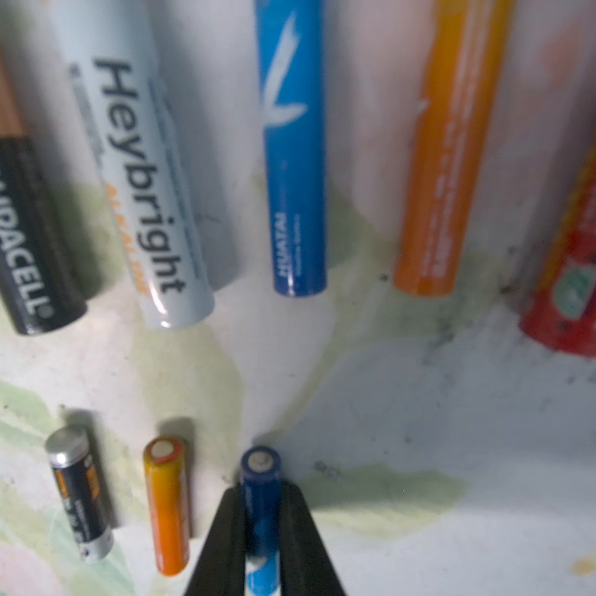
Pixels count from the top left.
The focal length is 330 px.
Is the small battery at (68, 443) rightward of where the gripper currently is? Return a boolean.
false
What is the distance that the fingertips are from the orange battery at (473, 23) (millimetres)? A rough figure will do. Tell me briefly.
The orange battery at (473, 23) is 104 mm away.
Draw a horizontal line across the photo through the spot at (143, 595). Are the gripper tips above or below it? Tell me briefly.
The gripper tips appear above the spot at (143, 595) in the photo.
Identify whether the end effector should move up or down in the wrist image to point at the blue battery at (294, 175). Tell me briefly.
Move up in the image.
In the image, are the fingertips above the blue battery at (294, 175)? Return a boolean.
False.
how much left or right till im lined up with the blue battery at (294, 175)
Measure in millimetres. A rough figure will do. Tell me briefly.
That's 6 mm right.
